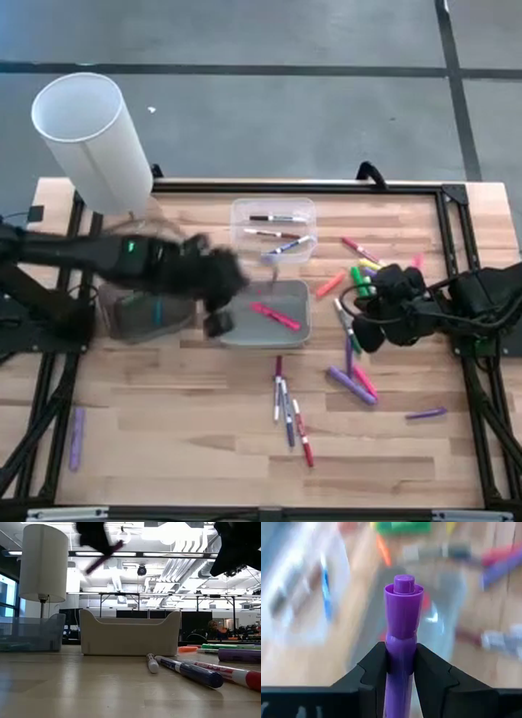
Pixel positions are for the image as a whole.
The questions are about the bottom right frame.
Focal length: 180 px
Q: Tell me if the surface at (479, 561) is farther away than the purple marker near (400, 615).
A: Yes
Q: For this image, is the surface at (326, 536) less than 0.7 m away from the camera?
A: Yes
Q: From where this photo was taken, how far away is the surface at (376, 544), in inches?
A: 15.1 in
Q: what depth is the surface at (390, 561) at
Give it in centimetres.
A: 37.0 cm
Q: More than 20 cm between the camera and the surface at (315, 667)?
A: Yes
